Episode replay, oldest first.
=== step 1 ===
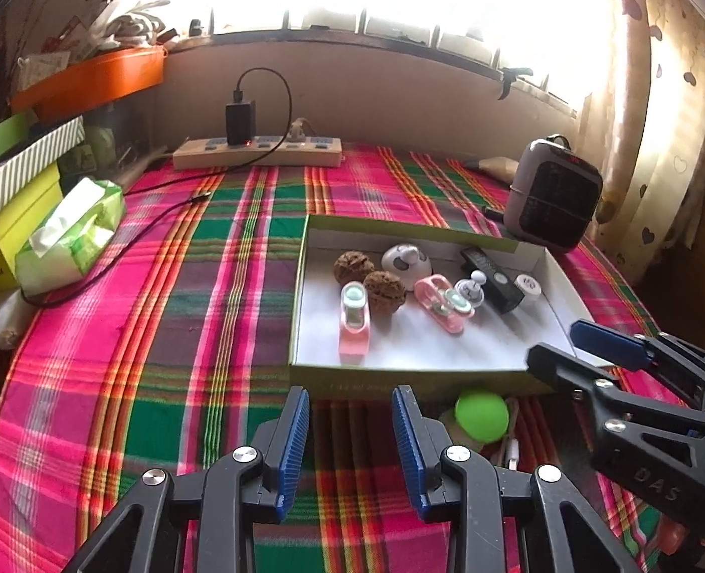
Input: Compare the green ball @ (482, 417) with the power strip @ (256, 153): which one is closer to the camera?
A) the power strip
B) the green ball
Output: B)
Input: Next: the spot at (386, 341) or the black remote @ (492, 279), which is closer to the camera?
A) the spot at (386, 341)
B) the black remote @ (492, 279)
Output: A)
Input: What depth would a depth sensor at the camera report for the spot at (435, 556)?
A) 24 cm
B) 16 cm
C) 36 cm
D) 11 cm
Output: D)
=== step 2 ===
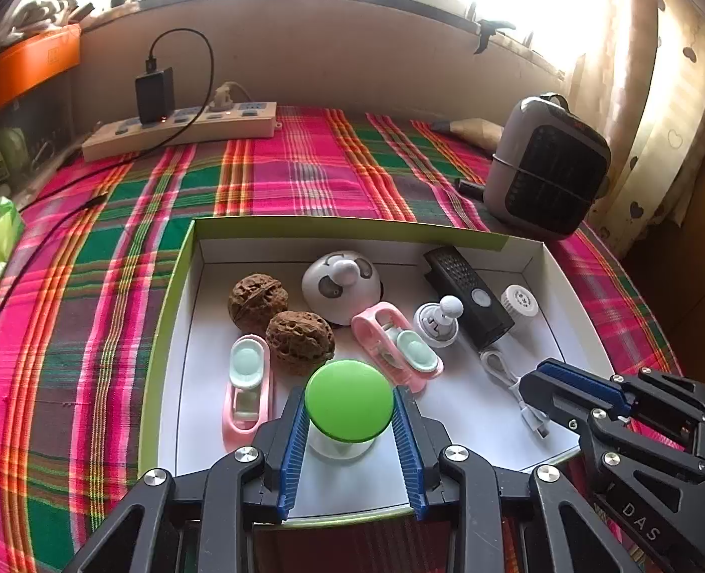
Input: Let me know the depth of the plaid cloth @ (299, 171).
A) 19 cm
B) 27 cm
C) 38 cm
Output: B)
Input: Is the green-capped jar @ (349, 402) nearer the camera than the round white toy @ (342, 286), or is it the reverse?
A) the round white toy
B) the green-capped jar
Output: B)
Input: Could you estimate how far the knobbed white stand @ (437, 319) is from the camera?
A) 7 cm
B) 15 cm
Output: B)
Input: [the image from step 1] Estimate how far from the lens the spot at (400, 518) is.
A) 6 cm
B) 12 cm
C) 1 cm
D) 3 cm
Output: B)
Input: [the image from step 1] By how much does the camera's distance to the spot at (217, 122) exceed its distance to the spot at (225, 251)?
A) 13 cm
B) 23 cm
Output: B)
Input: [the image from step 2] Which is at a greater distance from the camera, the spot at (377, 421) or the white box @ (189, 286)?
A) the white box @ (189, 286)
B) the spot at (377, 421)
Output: A)
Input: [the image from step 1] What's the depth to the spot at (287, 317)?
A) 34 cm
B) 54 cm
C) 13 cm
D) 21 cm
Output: D)
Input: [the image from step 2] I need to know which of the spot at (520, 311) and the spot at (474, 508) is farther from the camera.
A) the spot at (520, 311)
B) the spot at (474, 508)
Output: A)
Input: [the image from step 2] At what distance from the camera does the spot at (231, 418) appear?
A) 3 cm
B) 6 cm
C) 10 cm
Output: C)
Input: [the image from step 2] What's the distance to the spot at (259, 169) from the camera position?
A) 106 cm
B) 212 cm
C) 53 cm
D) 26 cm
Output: D)
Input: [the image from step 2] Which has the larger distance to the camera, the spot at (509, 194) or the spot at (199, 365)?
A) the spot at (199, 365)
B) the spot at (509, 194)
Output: B)
